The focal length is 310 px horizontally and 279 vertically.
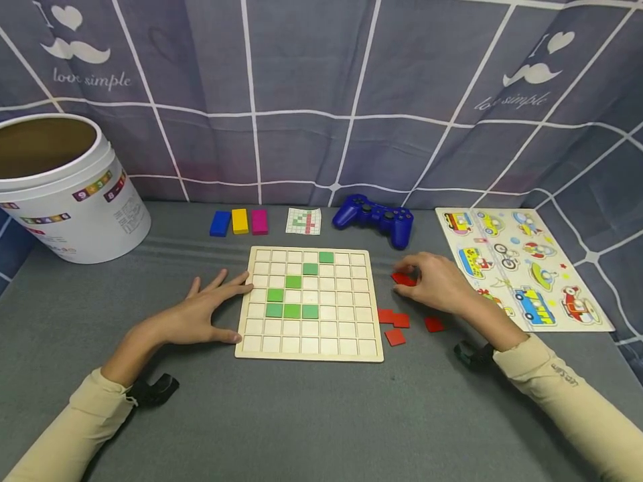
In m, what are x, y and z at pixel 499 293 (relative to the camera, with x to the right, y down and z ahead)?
(0.312, 0.102, 0.567)

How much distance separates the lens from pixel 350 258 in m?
0.585

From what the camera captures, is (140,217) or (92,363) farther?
(140,217)

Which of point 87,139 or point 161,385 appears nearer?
point 161,385

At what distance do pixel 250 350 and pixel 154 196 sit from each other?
41.7 centimetres

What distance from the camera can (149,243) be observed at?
0.557 meters

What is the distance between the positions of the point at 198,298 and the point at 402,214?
409mm

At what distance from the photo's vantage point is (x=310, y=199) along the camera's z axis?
2.155 ft

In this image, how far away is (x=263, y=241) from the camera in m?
0.586

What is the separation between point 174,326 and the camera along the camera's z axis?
15.56 inches

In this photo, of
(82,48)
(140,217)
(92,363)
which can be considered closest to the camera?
(82,48)

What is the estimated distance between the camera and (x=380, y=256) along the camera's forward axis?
596 mm

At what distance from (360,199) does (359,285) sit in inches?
7.83

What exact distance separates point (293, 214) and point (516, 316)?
444 millimetres

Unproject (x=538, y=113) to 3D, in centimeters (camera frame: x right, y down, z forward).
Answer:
(33.8, -22.2, 50.7)

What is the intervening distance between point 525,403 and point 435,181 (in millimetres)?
419

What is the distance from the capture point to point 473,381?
46.8 cm

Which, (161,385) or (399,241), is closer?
(161,385)

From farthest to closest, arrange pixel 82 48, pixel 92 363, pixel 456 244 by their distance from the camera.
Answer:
1. pixel 456 244
2. pixel 92 363
3. pixel 82 48

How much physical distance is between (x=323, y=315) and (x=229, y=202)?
0.330 metres

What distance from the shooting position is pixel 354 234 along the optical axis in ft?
2.058

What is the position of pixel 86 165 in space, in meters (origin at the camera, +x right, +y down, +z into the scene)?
(-0.320, -0.114, 0.399)

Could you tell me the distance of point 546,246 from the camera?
64.5 centimetres
